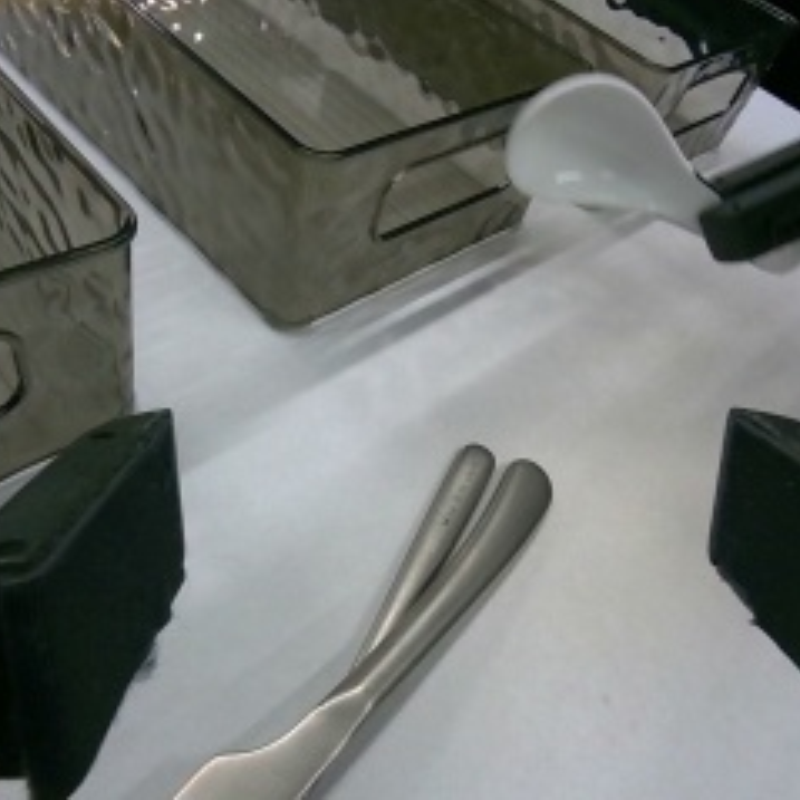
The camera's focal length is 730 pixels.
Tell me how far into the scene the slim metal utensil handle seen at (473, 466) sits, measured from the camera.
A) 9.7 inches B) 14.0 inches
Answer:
A) 9.7 inches
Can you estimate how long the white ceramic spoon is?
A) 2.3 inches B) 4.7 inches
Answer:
A) 2.3 inches
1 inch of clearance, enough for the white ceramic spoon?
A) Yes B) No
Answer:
B) No
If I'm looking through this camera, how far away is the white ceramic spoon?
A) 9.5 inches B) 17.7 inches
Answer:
A) 9.5 inches
